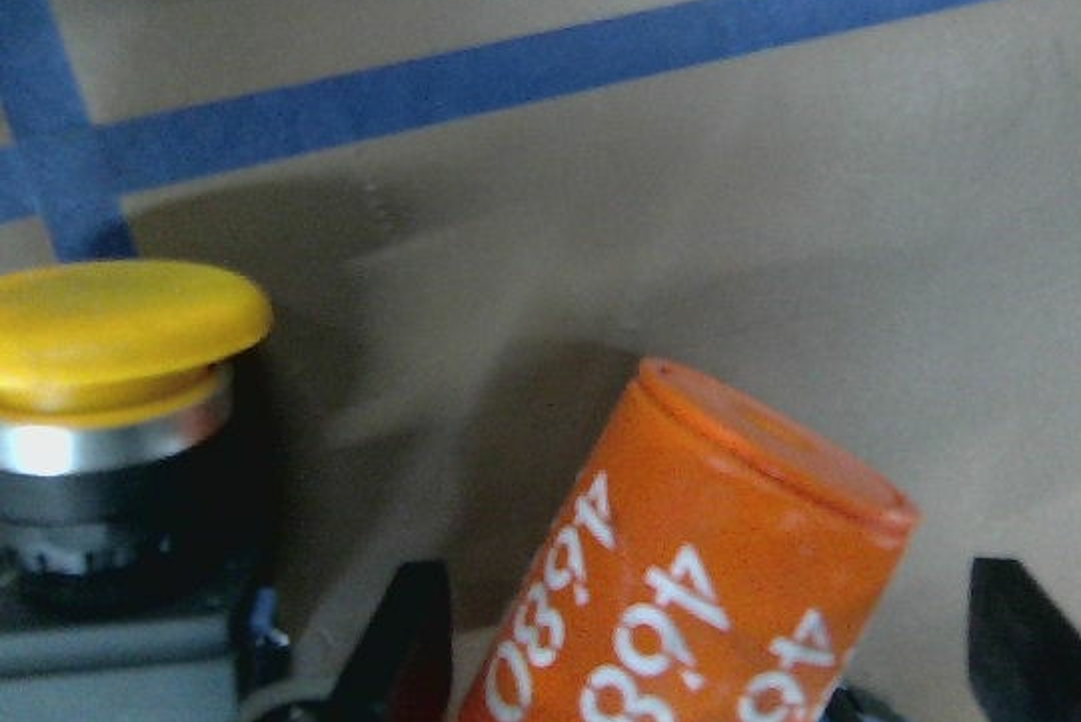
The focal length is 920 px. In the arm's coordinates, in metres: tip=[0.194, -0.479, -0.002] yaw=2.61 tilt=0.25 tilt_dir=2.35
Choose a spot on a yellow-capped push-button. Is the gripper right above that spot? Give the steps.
Yellow-capped push-button: pixel (108, 343)
Spot straight below the gripper: (716, 580)
Offset right in the image ≈ -0.083 m
Offset up in the image ≈ 0.056 m
Image right, in the arm's axes = (cos(yaw), sin(yaw)) = (cos(2.61), sin(2.61)) = (-0.862, 0.507)
Image up, in the arm's axes = (-sin(yaw), cos(yaw)) = (-0.507, -0.862)
Move = offset right * image right + offset up * image up = -0.083 * (-0.862, 0.507) + 0.056 * (-0.507, -0.862) = (0.043, -0.090) m
Target = tip + move = (0.194, -0.479) + (0.043, -0.090) = (0.237, -0.569) m
Distance to move = sqrt(0.043^2 + (-0.090)^2) = 0.100 m
Lined up (within 0.02 m)? 0.100 >= 0.02, so no
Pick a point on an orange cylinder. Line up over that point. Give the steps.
Orange cylinder: pixel (716, 559)
Spot straight below the gripper: (716, 580)
Offset right in the image ≈ -0.014 m
Offset up in the image ≈ 0.026 m
Image right, in the arm's axes = (cos(yaw), sin(yaw)) = (cos(2.61), sin(2.61)) = (-0.862, 0.507)
Image up, in the arm's axes = (-sin(yaw), cos(yaw)) = (-0.507, -0.862)
Move = offset right * image right + offset up * image up = -0.014 * (-0.862, 0.507) + 0.026 * (-0.507, -0.862) = (-0.001, -0.030) m
Target = tip + move = (0.194, -0.479) + (-0.001, -0.030) = (0.193, -0.509) m
Distance to move = sqrt((-0.001)^2 + (-0.030)^2) = 0.030 m
Lined up to begin with (within 0.02 m)? 0.030 >= 0.02, so no
